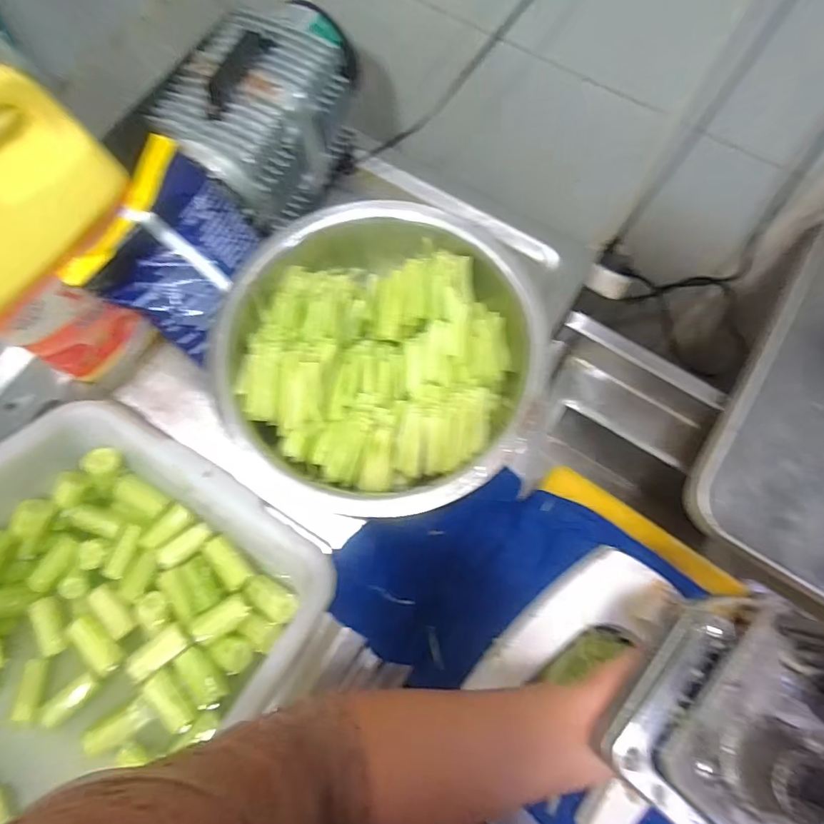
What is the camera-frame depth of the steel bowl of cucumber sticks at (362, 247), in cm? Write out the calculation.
Edges: (207, 358), (548, 358)
Physical size across the line of sight ≈ 39.2 cm
Size in the image = 548 - 207 = 341 px
Focal length ≈ 490 px
Distance from the camera = focal length · physical size / size in the image = 490 · 39.2 / 341 = 56.3 cm
